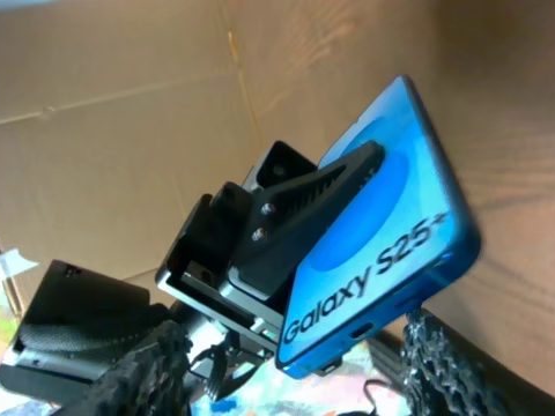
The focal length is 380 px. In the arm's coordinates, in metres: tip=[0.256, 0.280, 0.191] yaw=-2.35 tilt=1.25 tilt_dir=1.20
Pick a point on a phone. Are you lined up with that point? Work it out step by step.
Phone: pixel (397, 247)
Where the gripper would land if lowered straight down: (373, 311)
Offset right in the picture ≈ -0.011 m (measured in the arm's xy plane; from this camera angle, the point appears right of the landing spot)
Offset up in the picture ≈ 0.009 m
Picture right, in the arm's axes = (cos(yaw), sin(yaw)) = (cos(-2.35), sin(-2.35)) = (-0.703, -0.711)
Picture up, in the arm's axes = (-sin(yaw), cos(yaw)) = (0.711, -0.703)
Move = offset right × picture right + offset up × picture up = -0.011 × (-0.703, -0.711) + 0.009 × (0.711, -0.703) = (0.014, 0.001) m
New position = tip + move = (0.256, 0.280) + (0.014, 0.001) = (0.270, 0.281) m
Distance to move = √(0.014² + 0.001²) = 0.014 m
Lined up (within 0.02 m)? 0.014 < 0.02, so yes
